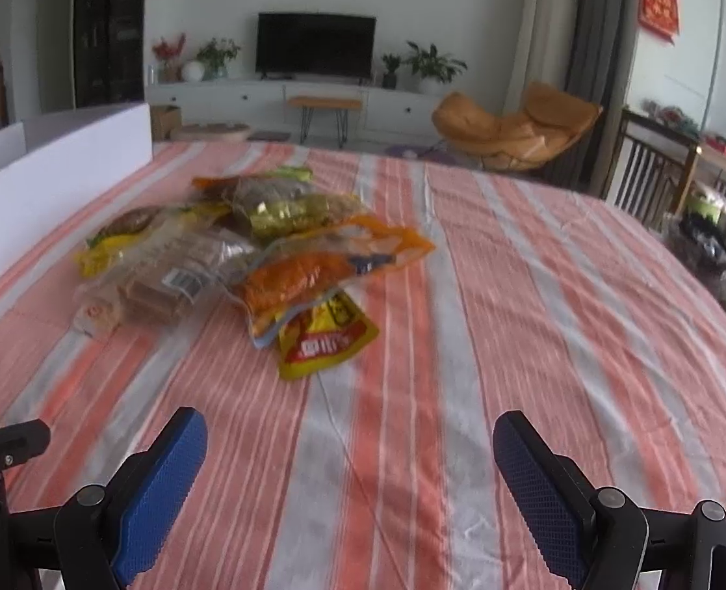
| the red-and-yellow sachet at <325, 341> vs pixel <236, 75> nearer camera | The red-and-yellow sachet at <325, 341> |
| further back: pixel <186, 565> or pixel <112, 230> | Pixel <112, 230> |
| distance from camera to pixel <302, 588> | 13.1 centimetres |
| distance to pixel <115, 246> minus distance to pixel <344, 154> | -32.3 centimetres |
